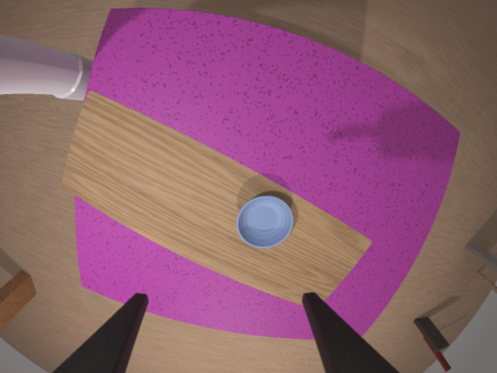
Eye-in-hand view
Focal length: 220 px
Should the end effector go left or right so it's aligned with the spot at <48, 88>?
Left.
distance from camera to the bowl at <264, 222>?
0.369 m.
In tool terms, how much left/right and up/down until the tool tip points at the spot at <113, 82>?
Left: 0.189 m / up: 0.150 m.
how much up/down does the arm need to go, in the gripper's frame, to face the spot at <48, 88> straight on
Up: 0.150 m.
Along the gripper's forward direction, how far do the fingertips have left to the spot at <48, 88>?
0.211 m.
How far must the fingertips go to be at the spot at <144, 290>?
0.420 m.
